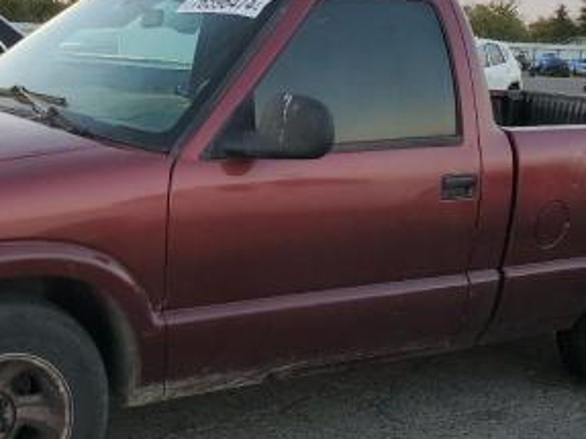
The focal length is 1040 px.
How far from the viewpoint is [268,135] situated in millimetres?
3329

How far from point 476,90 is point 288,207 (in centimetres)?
107

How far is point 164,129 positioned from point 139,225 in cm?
37

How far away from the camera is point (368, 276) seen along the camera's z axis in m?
3.87

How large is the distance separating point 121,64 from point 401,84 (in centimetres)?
105

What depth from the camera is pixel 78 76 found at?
3.82 m

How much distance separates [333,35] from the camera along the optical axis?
12.6 feet

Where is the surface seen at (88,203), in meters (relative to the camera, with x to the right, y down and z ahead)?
(-0.62, -0.05, 3.10)

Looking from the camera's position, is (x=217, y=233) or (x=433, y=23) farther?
(x=433, y=23)

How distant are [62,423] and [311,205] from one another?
1.13 m

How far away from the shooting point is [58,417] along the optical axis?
314 centimetres

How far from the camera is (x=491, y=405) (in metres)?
4.71

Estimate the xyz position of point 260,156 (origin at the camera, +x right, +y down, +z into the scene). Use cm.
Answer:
(-11, -21, 339)

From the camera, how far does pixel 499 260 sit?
4.30 meters

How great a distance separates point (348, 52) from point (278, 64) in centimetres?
37

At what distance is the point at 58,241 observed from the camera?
3.04m

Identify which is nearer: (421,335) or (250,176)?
(250,176)

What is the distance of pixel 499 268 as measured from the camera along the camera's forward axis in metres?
4.31

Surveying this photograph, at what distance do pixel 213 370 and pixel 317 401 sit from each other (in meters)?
1.12

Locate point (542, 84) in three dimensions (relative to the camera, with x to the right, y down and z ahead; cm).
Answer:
(879, -478, 3842)
